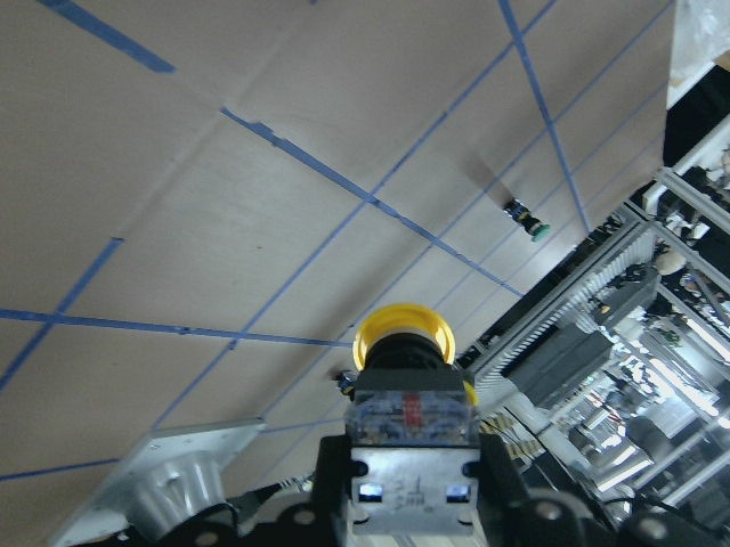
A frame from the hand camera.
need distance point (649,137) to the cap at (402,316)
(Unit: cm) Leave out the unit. 115.3
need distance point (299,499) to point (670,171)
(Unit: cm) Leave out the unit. 146.3
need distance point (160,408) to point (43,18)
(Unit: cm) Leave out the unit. 51.3
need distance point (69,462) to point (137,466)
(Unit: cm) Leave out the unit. 11.4
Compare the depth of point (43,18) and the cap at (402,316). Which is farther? point (43,18)
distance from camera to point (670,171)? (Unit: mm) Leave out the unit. 1327
